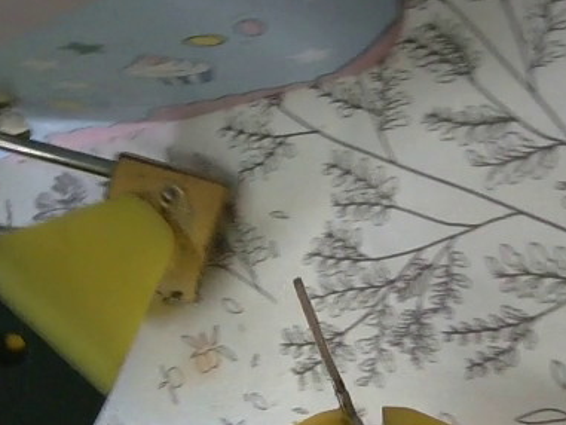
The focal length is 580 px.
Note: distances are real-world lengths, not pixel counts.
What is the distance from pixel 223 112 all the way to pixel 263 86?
2.2 cm

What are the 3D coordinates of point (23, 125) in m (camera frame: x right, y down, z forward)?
(-0.063, -0.021, 0.150)

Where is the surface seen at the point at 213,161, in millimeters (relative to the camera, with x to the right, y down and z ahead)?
(-17, -13, 149)

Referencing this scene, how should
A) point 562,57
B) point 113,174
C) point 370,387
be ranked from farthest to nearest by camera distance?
point 113,174 > point 370,387 > point 562,57

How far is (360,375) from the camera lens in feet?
0.393

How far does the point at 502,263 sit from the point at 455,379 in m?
0.024

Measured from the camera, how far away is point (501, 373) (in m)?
0.099

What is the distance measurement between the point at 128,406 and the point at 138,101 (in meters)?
0.090

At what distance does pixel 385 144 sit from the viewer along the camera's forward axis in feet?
0.378

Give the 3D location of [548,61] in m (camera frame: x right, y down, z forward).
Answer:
(0.045, -0.026, 0.094)

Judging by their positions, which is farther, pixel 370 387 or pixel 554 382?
pixel 370 387

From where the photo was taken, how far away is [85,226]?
11.7cm

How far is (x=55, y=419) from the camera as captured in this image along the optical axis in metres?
0.102

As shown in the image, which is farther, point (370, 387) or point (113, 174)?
point (113, 174)

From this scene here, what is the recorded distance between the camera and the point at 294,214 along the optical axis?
0.430ft

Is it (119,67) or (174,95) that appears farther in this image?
(174,95)

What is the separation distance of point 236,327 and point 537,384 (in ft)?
0.241

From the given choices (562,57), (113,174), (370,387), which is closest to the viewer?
(562,57)

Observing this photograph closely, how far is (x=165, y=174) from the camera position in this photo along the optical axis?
0.456 feet

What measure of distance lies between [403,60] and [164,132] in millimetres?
74

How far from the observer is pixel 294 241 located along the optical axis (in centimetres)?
13.1

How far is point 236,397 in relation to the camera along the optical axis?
5.67 inches

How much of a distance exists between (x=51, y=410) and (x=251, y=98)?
0.250 feet
